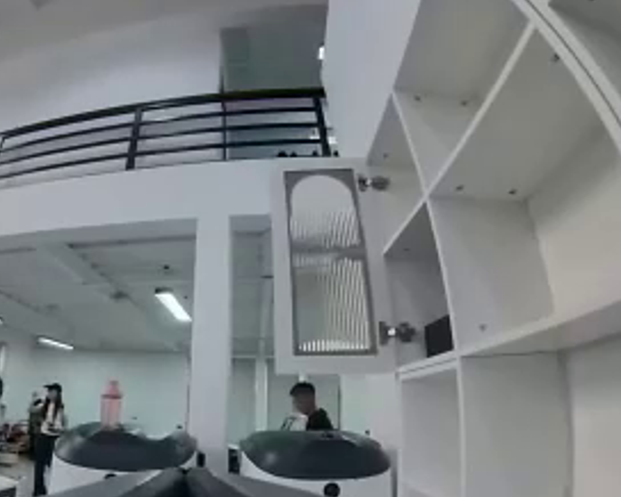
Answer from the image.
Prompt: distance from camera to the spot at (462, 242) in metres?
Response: Around 0.71 meters

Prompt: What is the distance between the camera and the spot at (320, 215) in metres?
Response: Around 1.03 meters

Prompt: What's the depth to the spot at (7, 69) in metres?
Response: Around 2.88 meters

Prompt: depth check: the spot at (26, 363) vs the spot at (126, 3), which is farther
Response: The spot at (26, 363)

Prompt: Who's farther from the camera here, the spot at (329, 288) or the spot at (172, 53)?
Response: The spot at (172, 53)

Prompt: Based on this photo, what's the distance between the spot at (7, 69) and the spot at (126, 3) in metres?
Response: Around 1.64 meters

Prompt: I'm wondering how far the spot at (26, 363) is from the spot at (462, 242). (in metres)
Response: Around 6.68 meters

